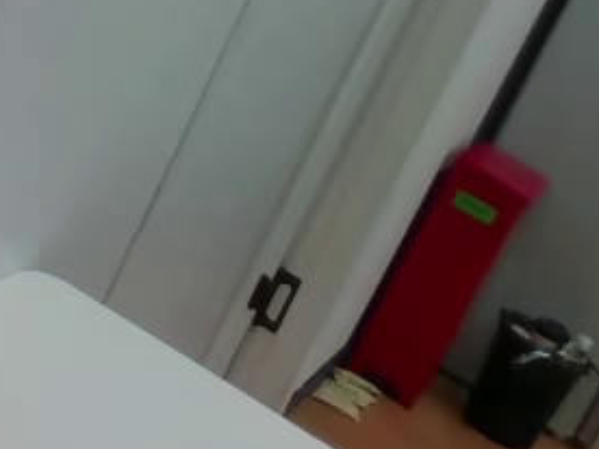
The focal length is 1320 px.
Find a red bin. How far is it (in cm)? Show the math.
Position in the image: (452, 274)
Opposite edges: (374, 382), (507, 154)
Size in the image = √((507 - 374)² + (382 - 154)²) = 264 px
Real size ≈ 63.7 cm
Distance from the camera = focal length · real size / size in the image = 1320 · 63.7 / 264 = 318.5 cm
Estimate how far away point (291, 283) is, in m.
2.56
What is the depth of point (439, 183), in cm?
305.8
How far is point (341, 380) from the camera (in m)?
3.05
